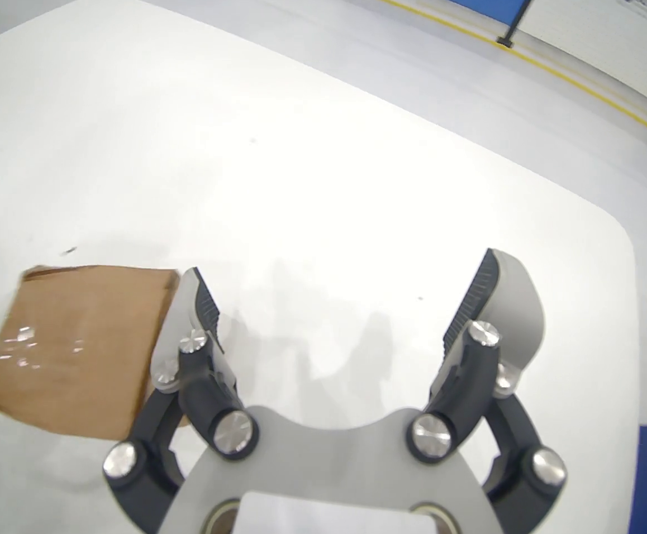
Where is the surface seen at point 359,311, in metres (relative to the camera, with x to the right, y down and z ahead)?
(0.033, 0.038, 0.234)

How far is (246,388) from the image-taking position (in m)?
0.198

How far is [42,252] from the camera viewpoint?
22.0 centimetres

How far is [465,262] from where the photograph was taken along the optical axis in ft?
0.883

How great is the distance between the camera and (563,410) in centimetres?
21.7

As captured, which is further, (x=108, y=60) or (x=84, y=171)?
(x=108, y=60)

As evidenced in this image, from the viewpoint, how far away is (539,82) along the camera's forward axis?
1.867 meters

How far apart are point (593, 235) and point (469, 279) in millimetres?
198

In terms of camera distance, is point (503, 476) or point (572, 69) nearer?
point (503, 476)

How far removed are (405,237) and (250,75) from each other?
0.322 metres

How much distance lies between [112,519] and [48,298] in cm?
14.6

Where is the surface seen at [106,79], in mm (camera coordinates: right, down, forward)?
(-292, -252, 327)

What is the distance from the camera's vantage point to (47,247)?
0.731 feet

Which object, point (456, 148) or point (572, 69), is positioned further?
point (572, 69)

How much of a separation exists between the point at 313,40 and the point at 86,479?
7.786ft

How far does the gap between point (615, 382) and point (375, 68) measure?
2045mm

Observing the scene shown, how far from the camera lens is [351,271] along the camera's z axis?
250 millimetres

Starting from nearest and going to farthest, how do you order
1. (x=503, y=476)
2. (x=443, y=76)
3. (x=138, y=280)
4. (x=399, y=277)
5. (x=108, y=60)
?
(x=503, y=476) < (x=138, y=280) < (x=399, y=277) < (x=108, y=60) < (x=443, y=76)

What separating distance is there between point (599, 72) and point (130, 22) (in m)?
3.141

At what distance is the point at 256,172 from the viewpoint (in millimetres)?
287

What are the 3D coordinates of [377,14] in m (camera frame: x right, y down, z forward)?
(0.471, -2.151, 2.085)

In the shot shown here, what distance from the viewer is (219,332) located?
0.213 meters

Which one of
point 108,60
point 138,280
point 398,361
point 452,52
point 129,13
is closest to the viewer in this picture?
point 138,280
